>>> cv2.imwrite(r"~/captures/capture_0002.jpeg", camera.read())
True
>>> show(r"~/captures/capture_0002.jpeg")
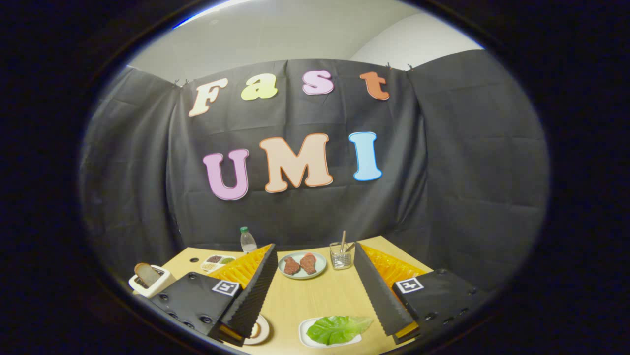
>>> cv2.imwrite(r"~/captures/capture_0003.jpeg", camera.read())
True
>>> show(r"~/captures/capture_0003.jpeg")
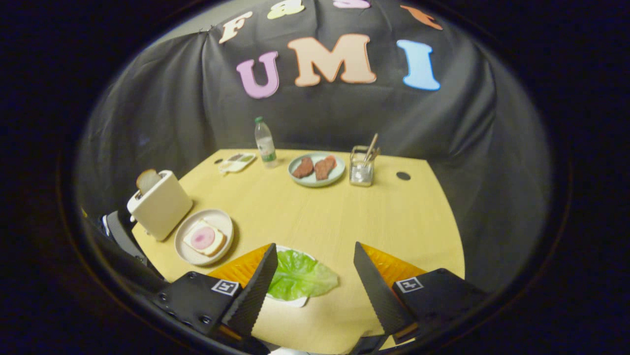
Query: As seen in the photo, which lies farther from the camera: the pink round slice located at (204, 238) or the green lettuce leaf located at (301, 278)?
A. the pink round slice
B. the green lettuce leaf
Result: A.
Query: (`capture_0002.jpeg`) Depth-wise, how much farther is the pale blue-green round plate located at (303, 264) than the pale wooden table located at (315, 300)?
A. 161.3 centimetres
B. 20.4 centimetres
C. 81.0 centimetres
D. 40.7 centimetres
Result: B.
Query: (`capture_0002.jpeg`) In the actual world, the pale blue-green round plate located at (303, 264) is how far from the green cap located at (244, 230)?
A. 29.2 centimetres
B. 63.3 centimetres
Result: A.
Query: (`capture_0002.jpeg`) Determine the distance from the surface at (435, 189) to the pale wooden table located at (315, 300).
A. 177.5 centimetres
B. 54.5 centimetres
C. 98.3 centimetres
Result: C.
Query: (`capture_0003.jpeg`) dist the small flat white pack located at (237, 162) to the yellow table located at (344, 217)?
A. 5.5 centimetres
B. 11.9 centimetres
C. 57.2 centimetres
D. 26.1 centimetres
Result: C.
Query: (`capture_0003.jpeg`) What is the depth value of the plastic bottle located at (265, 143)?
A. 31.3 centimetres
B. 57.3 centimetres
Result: B.
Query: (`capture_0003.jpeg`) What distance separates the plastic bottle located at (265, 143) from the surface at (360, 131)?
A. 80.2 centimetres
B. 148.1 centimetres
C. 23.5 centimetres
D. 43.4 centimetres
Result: D.
